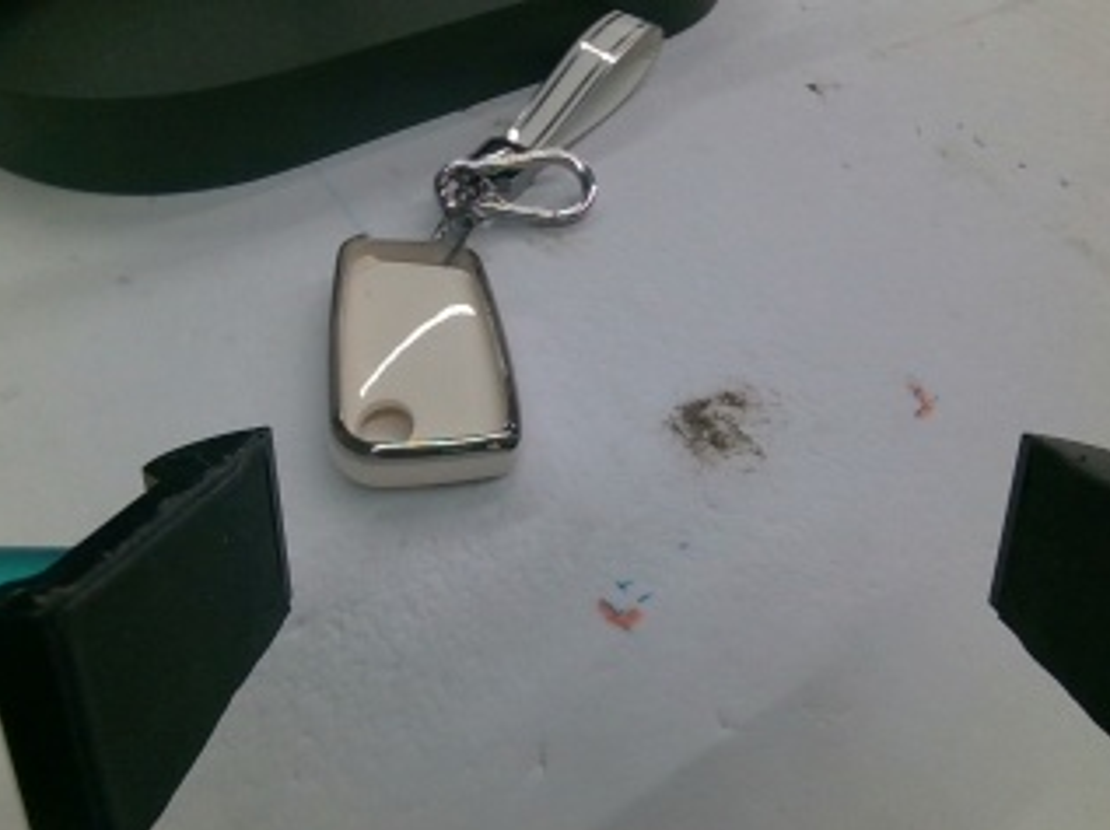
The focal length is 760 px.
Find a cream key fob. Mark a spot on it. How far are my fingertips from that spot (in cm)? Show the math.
Where the fingertips would meet: at (629, 470), depth ≈ 11.4 cm
Cream key fob: at (425, 429), depth ≈ 16.2 cm
Forward = object depth - fingertip depth = 16.2 - 11.4 = 4.8 cm
Right of the fingertips ≈ -3.9 cm
Down from the fingertips ≈ -0.6 cm
Distance = sqrt(forward^2 + right^2 + down^2) = sqrt(4.8^2 + (-3.9)^2 + (-0.6)^2) = 6.2 cm
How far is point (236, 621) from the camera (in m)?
0.082
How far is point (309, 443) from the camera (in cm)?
17.5
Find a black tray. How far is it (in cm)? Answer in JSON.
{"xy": [127, 113], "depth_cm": 19.3}
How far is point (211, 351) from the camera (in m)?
0.187
